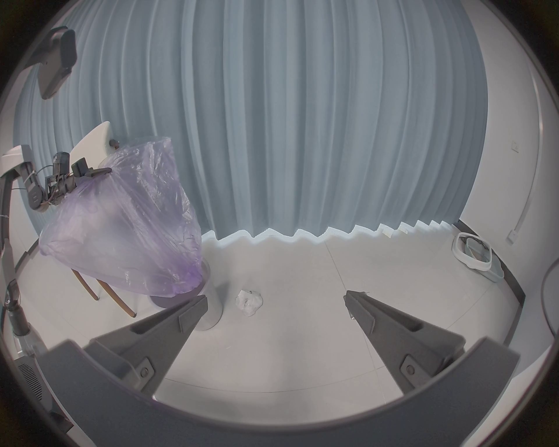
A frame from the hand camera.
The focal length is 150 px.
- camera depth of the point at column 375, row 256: 76.1 cm
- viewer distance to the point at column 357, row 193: 76.8 cm
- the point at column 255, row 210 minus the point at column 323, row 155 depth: 15.5 cm
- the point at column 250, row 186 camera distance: 72.0 cm
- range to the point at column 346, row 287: 63.1 cm
